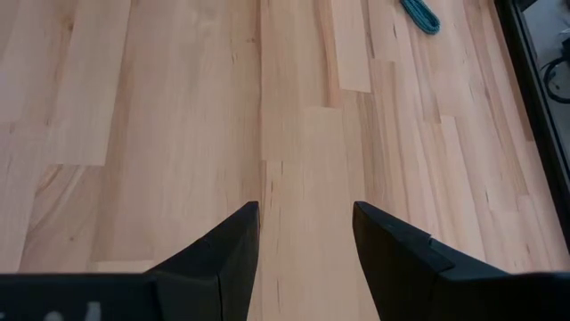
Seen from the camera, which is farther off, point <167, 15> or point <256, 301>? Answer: point <167, 15>
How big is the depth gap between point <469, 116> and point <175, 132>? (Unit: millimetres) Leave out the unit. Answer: 108
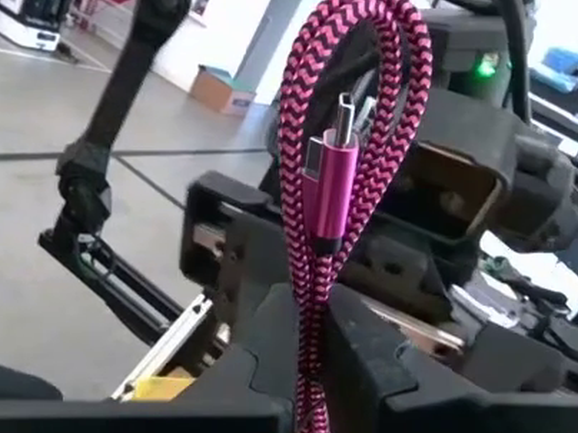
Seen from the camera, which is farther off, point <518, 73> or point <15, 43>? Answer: point <15, 43>
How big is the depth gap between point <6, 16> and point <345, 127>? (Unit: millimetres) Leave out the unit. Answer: 3691
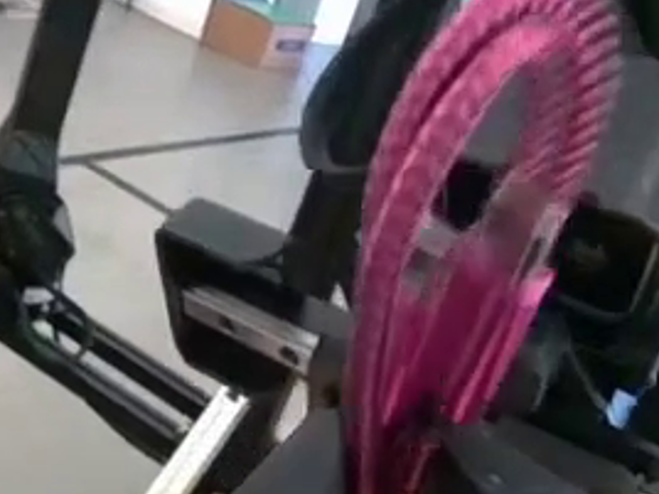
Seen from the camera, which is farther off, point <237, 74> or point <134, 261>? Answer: point <237, 74>
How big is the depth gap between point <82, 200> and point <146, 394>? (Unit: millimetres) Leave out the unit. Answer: 2211
